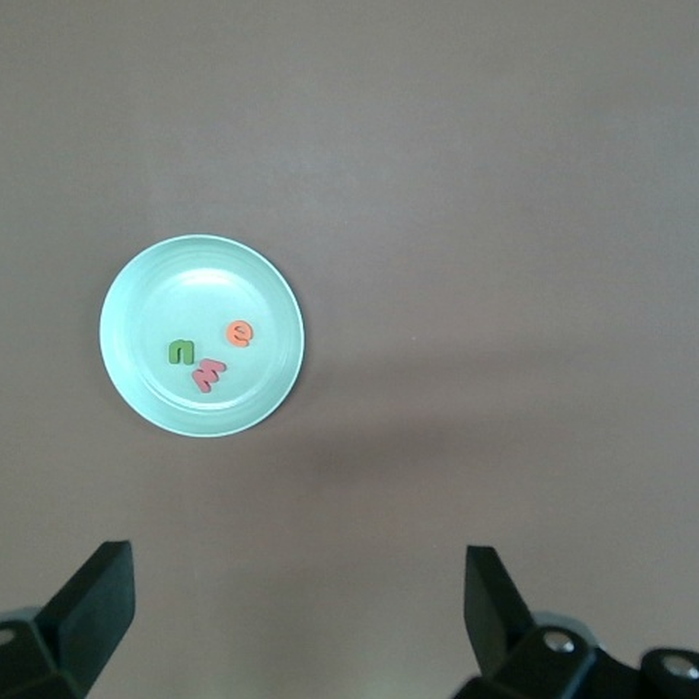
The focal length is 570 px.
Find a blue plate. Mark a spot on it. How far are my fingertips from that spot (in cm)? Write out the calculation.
Where the fingertips would meet: at (304, 557), depth ≈ 16.4 cm
Blue plate: at (200, 331), depth ≈ 56.8 cm
Ahead = object depth - fingertip depth = 56.8 - 16.4 = 40.4 cm
Right of the fingertips ≈ -13.2 cm
Down from the fingertips ≈ -8.0 cm
Straight-line distance = √(ahead² + right² + down²) = √(40.4² + (-13.2)² + (-8.0)²) = 43.2 cm
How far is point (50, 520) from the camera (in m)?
0.604
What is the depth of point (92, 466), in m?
0.594
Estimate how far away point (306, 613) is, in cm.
61.6
